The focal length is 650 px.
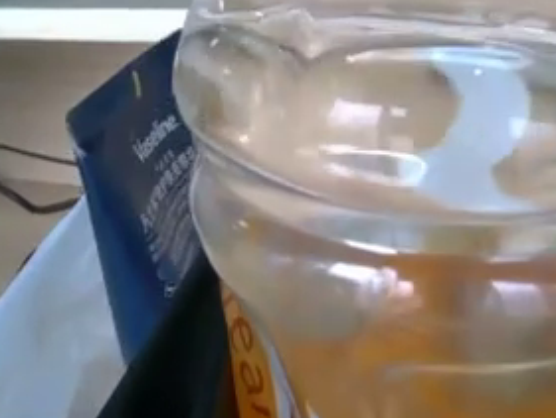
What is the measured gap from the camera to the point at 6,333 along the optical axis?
23.6 centimetres

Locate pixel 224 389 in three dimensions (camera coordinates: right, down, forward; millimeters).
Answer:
(-7, 25, 89)

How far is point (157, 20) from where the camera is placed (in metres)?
0.362

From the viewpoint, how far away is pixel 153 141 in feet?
0.628

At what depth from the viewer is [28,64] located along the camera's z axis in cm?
53.5

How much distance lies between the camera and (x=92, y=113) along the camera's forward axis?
0.177m

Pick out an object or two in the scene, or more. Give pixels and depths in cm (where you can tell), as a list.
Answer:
- tube (145, 199): 18.5 cm
- bottle (450, 298)

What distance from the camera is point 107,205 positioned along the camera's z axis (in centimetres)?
17.7

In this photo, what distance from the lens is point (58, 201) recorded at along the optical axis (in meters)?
0.587

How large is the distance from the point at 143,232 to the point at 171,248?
1.4 centimetres

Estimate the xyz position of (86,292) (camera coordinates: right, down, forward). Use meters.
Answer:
(-0.075, 0.033, 0.265)

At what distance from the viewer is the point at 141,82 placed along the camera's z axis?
0.194m
